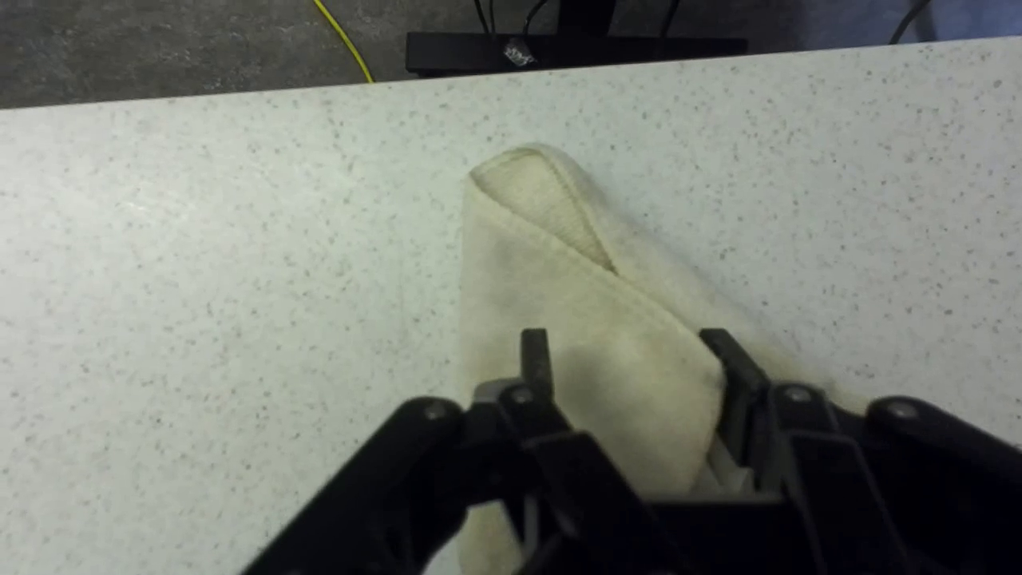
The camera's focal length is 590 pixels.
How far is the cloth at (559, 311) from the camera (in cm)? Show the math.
True size: about 10.2 cm
Edges: (463, 230), (722, 450)
Size in the image = sqrt((722 - 463)^2 + (450 - 230)^2) = 340 px
Distance = focal length * true size / size in the image = 590 * 10.2 / 340 = 17.7 cm
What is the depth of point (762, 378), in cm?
13.4
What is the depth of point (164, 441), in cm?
20.4
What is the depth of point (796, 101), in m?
0.209
